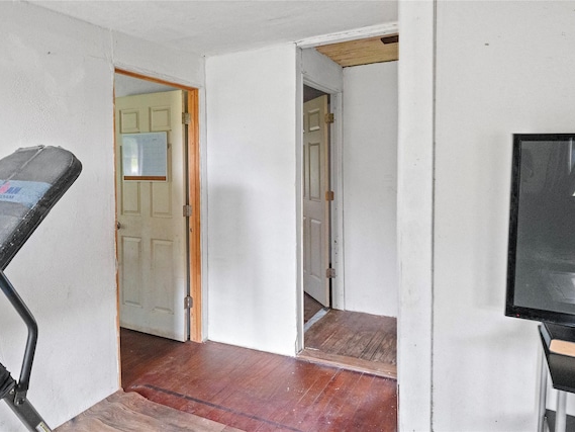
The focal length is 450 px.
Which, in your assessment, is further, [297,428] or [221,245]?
[221,245]

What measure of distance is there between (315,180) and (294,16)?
6.38 feet

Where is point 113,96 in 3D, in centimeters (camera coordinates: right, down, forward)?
(-102, -70, 260)

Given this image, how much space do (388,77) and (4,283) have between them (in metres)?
3.37

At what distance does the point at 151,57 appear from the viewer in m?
2.84

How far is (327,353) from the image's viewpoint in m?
3.22

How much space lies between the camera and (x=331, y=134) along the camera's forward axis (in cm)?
407

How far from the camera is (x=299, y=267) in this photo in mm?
3180

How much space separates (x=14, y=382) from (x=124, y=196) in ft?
8.15

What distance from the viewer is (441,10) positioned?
185 cm

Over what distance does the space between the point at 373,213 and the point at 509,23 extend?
2346 millimetres

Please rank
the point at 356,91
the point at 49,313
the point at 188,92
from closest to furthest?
1. the point at 49,313
2. the point at 188,92
3. the point at 356,91

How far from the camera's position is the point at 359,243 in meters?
4.08

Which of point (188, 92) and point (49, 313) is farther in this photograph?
point (188, 92)

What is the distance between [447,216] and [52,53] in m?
2.07

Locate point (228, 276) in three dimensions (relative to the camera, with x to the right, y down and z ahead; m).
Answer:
(-0.45, 0.46, 3.39)

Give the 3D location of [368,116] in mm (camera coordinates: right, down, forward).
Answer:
(707, -867, 3930)

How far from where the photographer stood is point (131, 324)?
3.67 m

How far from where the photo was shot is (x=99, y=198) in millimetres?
2532

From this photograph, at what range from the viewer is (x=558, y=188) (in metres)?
1.56

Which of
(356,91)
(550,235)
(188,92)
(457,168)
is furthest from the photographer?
(356,91)

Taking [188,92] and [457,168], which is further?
[188,92]

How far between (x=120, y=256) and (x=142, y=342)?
2.42 feet
